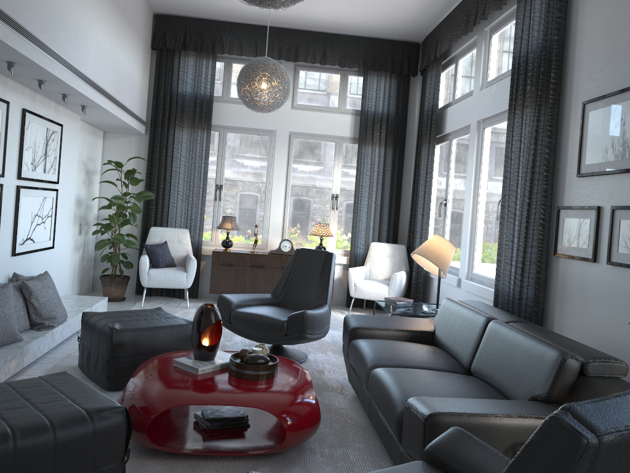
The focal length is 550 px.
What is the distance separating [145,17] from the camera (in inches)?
236

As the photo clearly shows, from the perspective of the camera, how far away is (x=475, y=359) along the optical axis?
9.56ft

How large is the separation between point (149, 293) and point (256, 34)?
3290 millimetres

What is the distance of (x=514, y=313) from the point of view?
12.4ft

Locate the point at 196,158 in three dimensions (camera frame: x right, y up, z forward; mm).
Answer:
(-1401, 662, 6449)

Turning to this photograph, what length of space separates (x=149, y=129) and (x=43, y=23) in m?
3.19

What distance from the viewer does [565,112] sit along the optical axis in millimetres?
3588

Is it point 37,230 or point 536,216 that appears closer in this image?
point 536,216

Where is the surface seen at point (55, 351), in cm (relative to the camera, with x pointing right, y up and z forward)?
(-184, -97, 387)

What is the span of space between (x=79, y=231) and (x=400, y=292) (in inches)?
139

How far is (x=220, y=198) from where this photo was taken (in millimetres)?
6525

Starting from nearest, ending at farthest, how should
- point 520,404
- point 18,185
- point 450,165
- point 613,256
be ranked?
point 520,404 → point 613,256 → point 18,185 → point 450,165

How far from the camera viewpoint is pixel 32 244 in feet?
14.2

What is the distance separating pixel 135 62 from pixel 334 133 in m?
2.42

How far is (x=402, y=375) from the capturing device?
265 centimetres

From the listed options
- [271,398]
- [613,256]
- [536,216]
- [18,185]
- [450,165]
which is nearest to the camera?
[271,398]

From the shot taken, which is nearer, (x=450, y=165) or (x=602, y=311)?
(x=602, y=311)

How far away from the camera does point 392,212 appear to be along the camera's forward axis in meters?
6.69

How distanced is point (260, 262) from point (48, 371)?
9.71 feet

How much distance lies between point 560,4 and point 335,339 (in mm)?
3166

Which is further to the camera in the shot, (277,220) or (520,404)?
(277,220)

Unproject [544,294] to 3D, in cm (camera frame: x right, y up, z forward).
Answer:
(152, -53, 361)

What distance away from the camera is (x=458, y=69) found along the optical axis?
5.77 meters
